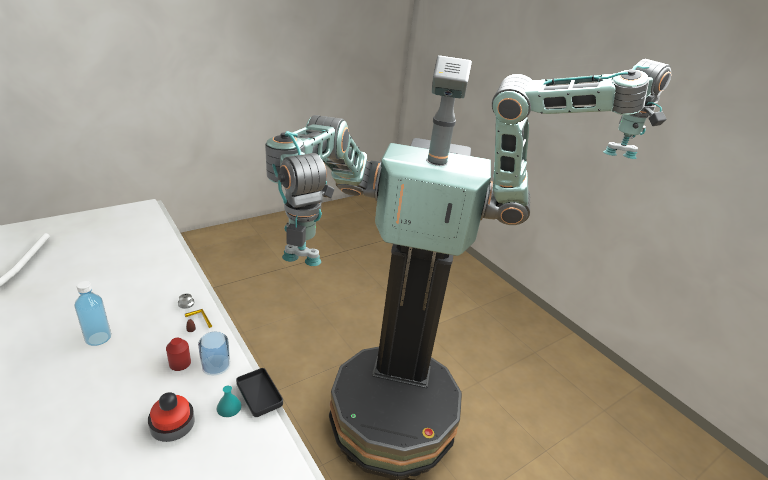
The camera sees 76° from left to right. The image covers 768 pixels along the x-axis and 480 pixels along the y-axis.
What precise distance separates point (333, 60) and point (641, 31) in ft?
6.356

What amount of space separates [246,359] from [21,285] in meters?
0.785

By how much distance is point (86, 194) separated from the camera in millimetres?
2931

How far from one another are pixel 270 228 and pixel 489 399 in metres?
1.971

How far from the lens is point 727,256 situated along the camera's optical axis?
7.287 ft

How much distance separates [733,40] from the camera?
201.6cm

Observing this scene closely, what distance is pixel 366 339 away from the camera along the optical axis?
2.705 meters

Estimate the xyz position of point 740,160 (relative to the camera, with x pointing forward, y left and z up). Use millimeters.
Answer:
(2093, -1526, 340)

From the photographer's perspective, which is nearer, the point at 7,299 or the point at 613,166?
the point at 7,299

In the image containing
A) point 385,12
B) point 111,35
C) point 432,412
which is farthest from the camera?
point 385,12

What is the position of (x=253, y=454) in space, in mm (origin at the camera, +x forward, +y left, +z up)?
(1125, 300, -494)

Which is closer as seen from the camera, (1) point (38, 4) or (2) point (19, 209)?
(1) point (38, 4)

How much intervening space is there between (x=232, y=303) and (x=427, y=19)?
2358 millimetres

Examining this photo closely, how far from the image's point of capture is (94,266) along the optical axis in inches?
64.42

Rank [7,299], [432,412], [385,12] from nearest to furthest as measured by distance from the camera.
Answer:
[7,299]
[432,412]
[385,12]

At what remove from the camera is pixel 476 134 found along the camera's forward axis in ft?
10.947

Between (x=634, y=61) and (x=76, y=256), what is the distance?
8.324 ft

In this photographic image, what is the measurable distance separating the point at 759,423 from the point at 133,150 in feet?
11.849

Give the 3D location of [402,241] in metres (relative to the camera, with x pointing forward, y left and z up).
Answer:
(1.550, -0.059, -0.005)

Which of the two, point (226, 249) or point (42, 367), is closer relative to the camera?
point (42, 367)

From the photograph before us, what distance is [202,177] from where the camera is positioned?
10.803 ft

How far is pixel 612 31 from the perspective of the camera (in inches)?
95.14

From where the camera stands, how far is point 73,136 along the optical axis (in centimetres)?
274.1
